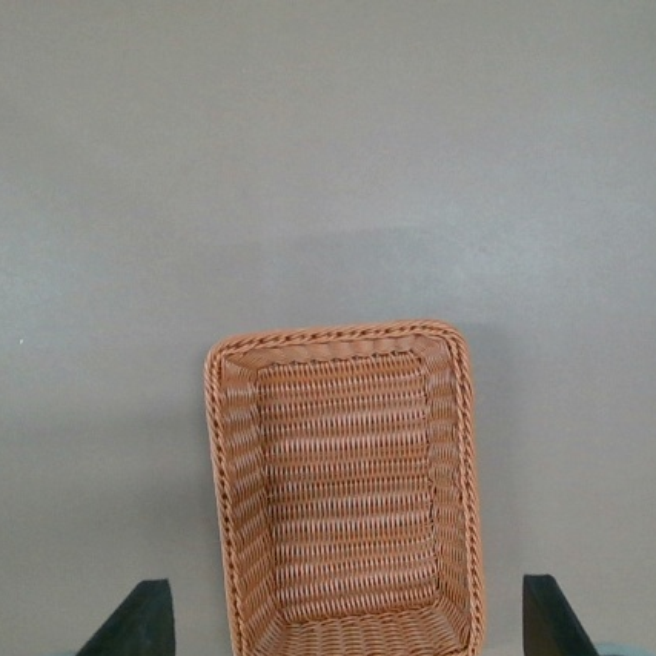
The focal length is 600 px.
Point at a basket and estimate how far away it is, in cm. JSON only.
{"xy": [341, 426], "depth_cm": 60.6}
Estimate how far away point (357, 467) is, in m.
0.610
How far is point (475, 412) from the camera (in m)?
0.609
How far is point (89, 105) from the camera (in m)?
0.580
